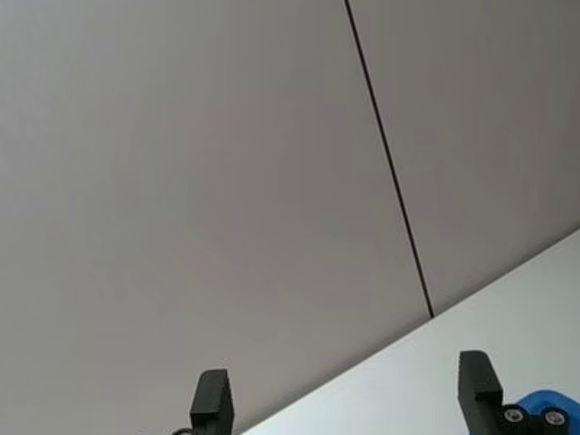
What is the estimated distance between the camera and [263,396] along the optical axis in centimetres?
54.1

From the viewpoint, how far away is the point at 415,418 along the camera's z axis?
47.0cm

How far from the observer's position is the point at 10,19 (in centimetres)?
40.3

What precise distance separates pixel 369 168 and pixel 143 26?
0.237 m

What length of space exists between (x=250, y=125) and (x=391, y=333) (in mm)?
261

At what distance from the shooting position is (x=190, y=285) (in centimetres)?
49.3

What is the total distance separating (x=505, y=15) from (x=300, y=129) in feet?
0.853

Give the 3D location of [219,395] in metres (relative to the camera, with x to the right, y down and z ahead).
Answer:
(-0.020, 0.050, 0.164)

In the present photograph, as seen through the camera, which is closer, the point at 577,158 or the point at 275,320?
the point at 275,320

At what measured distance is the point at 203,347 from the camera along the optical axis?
509 mm

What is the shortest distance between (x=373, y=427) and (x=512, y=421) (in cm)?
34.9

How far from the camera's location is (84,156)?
44.0cm

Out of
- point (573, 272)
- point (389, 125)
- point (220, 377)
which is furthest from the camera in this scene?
point (573, 272)

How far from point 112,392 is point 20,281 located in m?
0.119

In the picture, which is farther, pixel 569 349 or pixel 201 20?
pixel 569 349

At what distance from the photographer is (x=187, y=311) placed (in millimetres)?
496

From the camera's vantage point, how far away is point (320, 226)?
532 mm

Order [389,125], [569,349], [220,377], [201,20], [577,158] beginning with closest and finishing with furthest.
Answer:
1. [220,377]
2. [201,20]
3. [569,349]
4. [389,125]
5. [577,158]

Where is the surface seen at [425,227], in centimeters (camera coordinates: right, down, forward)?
(14.0, 1.0, 58.2)

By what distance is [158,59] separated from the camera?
447mm

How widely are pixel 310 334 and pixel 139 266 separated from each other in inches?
6.93

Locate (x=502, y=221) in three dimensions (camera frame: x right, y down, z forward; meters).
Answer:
(0.237, 0.005, 0.623)

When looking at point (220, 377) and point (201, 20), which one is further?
point (201, 20)
